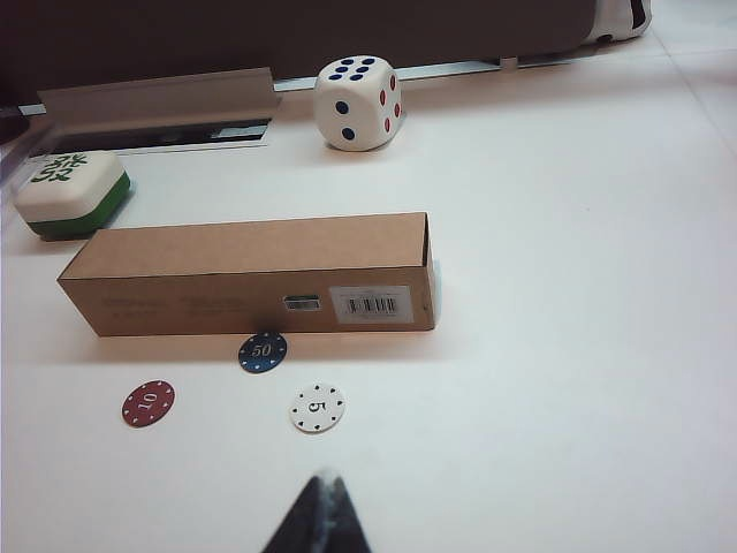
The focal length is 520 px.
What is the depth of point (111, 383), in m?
0.416
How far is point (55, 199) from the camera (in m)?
0.538
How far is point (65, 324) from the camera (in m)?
0.476
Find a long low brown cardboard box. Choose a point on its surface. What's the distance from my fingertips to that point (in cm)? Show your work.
Where the fingertips would meet: at (326, 478), depth ≈ 9.6 cm
Long low brown cardboard box: at (248, 278), depth ≈ 38.9 cm
Forward = object depth - fingertip depth = 38.9 - 9.6 = 29.3 cm
Right of the fingertips ≈ -8.5 cm
Down from the fingertips ≈ -3.5 cm
Distance = √(forward² + right² + down²) = √(29.3² + (-8.5)² + (-3.5)²) = 30.7 cm
